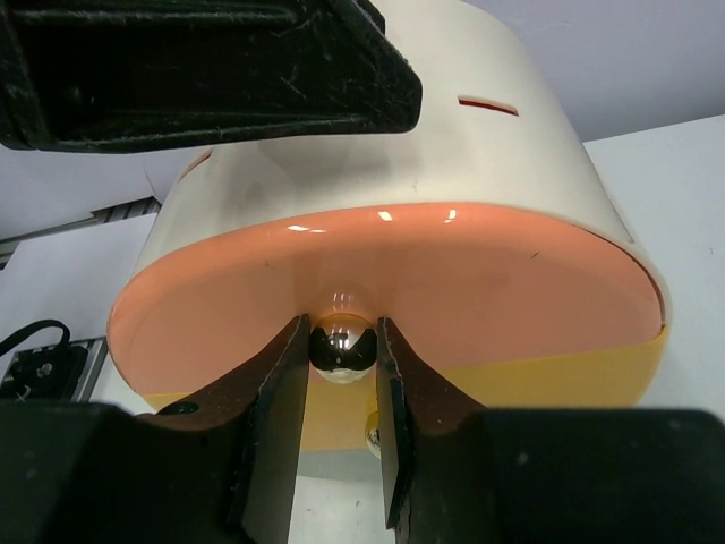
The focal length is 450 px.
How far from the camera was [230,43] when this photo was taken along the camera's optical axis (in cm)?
8.9

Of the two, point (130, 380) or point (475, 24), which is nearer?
point (130, 380)

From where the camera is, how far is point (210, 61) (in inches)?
3.57

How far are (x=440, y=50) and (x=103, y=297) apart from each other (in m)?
0.480

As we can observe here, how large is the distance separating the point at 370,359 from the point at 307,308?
0.026 m

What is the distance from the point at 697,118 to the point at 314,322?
1.858ft

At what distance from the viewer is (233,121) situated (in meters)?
0.097

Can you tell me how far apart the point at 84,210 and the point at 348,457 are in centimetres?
51.5

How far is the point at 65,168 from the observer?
55.0cm

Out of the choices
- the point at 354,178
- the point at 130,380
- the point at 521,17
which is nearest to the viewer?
the point at 354,178

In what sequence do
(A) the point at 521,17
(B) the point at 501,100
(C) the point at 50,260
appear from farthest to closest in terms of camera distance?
(C) the point at 50,260, (A) the point at 521,17, (B) the point at 501,100

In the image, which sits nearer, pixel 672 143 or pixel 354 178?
pixel 354 178

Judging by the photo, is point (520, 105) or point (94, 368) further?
point (94, 368)

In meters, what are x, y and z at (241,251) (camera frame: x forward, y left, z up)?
(0.124, 0.034, 0.008)

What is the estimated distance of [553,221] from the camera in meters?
0.120

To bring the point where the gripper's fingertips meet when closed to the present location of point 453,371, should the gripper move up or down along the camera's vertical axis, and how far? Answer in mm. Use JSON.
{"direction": "down", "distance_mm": 19}

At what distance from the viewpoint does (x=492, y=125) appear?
14.5 cm

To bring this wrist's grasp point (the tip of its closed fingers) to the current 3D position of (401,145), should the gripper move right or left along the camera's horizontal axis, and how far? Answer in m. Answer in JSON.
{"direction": "right", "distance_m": 0.018}

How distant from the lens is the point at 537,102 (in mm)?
172

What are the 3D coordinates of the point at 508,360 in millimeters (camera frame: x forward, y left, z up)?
(165, -54, -31)

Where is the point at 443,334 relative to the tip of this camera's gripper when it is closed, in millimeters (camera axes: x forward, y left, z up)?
(3, -34, -3)

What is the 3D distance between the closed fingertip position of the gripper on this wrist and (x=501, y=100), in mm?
99

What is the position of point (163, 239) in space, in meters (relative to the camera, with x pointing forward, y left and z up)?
(0.144, 0.065, 0.013)

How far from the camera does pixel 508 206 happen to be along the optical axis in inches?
4.65

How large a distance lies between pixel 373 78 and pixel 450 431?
8.1cm

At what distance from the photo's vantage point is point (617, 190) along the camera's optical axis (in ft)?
1.400

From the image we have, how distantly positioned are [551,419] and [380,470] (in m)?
0.311
